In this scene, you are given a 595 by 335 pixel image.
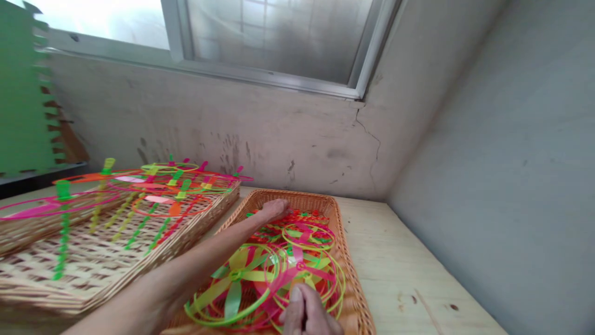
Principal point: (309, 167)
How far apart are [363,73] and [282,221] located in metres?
0.721

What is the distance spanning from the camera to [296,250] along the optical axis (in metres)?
0.305

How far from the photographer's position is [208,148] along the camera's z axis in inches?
23.03

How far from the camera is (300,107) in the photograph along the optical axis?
1.690ft

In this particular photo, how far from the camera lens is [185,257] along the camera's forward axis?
17.7 centimetres

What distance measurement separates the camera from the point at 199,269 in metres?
0.177

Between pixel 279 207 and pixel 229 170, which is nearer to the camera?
pixel 279 207

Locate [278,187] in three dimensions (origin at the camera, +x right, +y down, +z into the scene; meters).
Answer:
(-0.149, 0.126, 0.696)

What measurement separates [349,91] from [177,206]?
701mm

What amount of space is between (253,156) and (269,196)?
23.6 centimetres

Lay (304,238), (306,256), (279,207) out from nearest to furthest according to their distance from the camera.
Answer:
1. (306,256)
2. (304,238)
3. (279,207)

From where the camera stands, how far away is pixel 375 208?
26.48 inches

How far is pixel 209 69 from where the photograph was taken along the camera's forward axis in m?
0.465

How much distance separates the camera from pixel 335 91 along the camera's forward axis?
531 mm

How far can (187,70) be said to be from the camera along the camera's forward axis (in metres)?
0.456

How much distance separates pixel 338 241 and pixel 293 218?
154 mm

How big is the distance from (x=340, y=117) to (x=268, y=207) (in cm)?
47.9

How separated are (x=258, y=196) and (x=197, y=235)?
0.202m

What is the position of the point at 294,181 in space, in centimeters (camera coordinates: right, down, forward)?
(-7.1, 9.1, 68.9)

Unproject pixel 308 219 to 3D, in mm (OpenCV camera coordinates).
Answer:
(-4, 222, 461)

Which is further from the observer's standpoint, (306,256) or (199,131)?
(199,131)

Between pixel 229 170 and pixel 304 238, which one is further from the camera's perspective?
pixel 229 170

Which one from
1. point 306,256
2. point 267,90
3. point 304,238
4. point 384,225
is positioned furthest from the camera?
point 384,225
